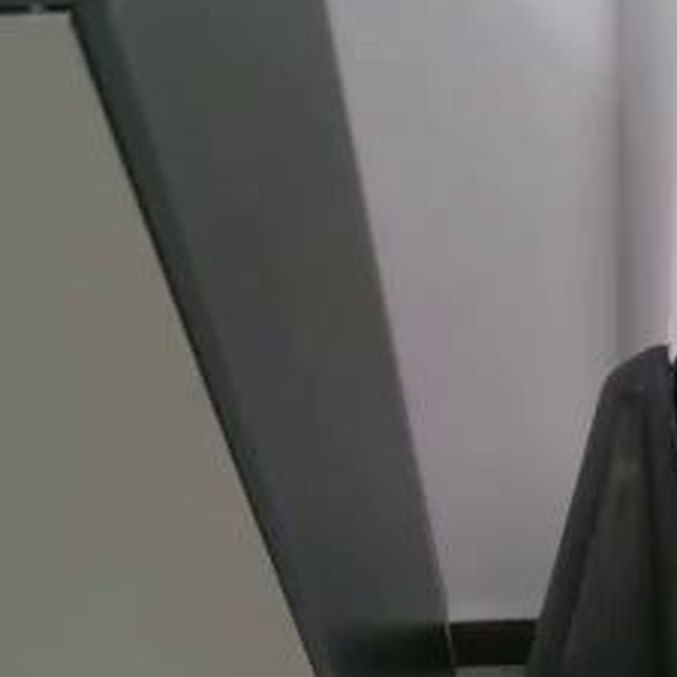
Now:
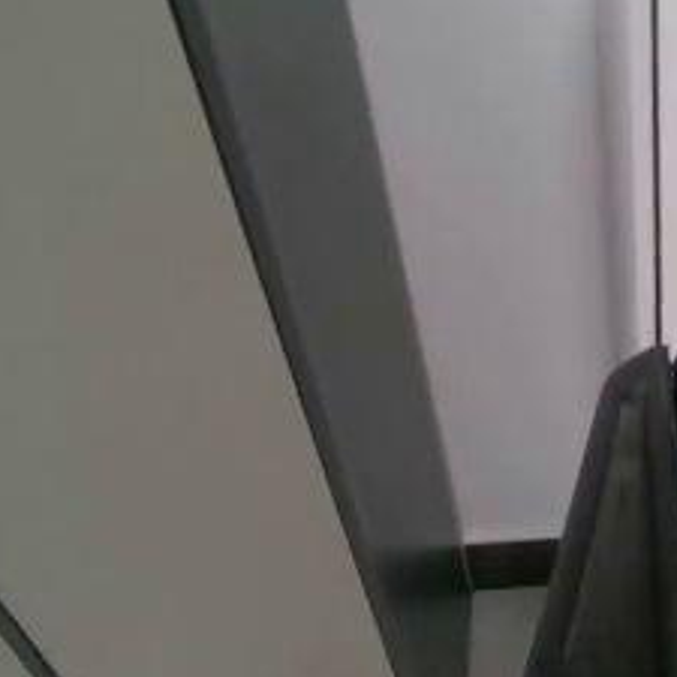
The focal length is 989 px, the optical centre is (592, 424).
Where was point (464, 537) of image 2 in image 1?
[448, 613]
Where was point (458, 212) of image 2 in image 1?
[454, 283]
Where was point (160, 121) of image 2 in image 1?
[91, 232]
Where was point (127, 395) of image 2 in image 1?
[57, 526]
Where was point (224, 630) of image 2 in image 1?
out of view
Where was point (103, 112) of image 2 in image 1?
[20, 220]
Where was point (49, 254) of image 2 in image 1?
out of view
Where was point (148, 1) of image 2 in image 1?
[73, 93]
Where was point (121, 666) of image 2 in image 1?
out of view
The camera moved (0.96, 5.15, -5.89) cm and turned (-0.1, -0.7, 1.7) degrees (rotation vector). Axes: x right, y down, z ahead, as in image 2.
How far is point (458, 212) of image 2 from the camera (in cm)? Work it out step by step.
Match in image 1: (454, 283)
Lens distortion: small
Corrected for the turn = (454, 283) rotated by (0.1, 0.7, -1.7) degrees = (462, 285)
Disparity in y = 285 − 212 = 73 px
Pixels from centre = 285 − 424 = -139 px
Depth = (focal length × move down − pixels from centre × move ahead) ÷ disparity = (989 × 5.15 − (-139) × (-5.89)) ÷ 73 = (5093.35 − 818.71) ÷ 73 = 4274.64 ÷ 73 = 58.6 cm
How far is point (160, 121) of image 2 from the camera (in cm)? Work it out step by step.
Match in image 1: (91, 232)
Lens distortion: small
Corrected for the turn = (91, 232) rotated by (0.1, 0.7, -1.7) degrees = (100, 246)
Disparity in y = 246 − 121 = 125 px
Pixels from centre = 246 − 424 = -178 px
Depth = (focal length × move down − pixels from centre × move ahead) ÷ disparity = (989 × 5.15 − (-178) × (-5.89)) ÷ 125 = (5093.35 − 1048.42) ÷ 125 = 4044.93 ÷ 125 = 32.4 cm
